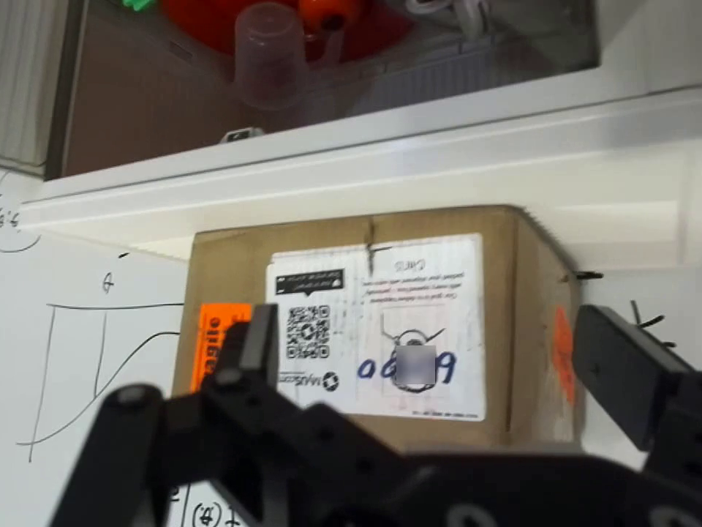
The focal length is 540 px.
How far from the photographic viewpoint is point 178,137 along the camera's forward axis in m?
0.560

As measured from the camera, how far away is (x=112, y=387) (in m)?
0.763

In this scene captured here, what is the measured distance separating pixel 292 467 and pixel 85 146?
17.27 inches

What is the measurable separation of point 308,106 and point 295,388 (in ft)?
1.198

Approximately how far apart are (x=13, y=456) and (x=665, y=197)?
985 millimetres

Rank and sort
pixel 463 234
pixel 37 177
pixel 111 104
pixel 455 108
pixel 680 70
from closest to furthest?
1. pixel 680 70
2. pixel 455 108
3. pixel 463 234
4. pixel 37 177
5. pixel 111 104

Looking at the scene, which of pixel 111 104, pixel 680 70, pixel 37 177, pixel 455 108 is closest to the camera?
pixel 680 70

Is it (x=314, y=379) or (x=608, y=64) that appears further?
(x=314, y=379)

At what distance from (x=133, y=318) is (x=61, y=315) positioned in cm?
17.8

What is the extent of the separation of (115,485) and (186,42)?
22.56 inches

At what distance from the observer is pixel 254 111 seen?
599 millimetres

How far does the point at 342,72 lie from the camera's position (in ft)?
2.028

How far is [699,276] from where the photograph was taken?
44.3 centimetres

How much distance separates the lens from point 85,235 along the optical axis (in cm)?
41.7

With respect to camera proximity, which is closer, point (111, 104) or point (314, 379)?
point (314, 379)

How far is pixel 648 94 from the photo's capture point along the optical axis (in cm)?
20.8

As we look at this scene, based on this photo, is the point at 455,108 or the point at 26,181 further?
the point at 26,181

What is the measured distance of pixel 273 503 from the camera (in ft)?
0.324

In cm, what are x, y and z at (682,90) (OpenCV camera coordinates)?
(12.0, -6.3, 20.2)

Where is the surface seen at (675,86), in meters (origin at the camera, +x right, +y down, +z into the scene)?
(0.118, -0.065, 0.204)

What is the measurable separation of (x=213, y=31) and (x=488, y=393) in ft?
1.562

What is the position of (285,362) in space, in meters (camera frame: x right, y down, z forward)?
(-0.045, 0.067, 0.363)

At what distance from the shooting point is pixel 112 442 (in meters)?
0.094
